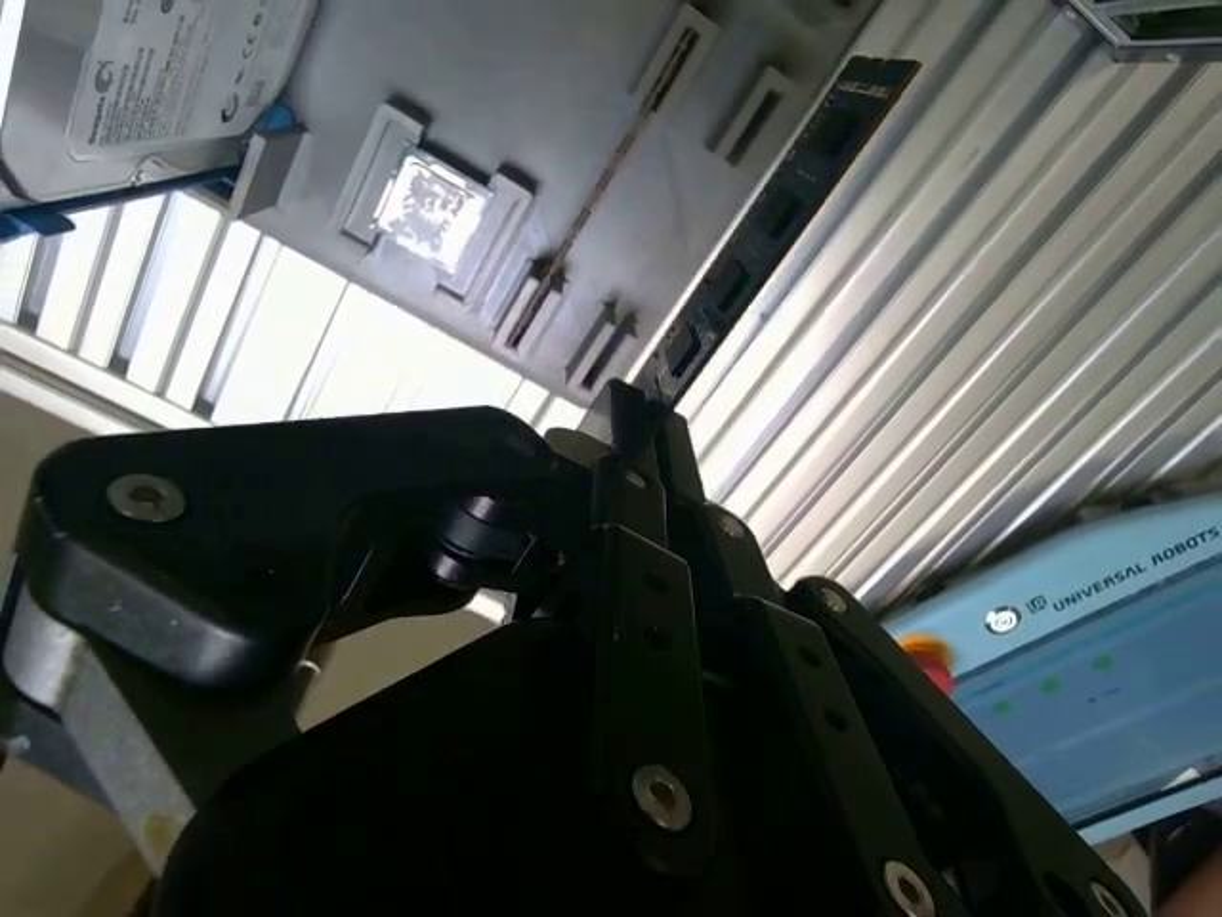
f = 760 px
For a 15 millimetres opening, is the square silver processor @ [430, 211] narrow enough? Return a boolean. False
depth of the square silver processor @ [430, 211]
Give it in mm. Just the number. 294
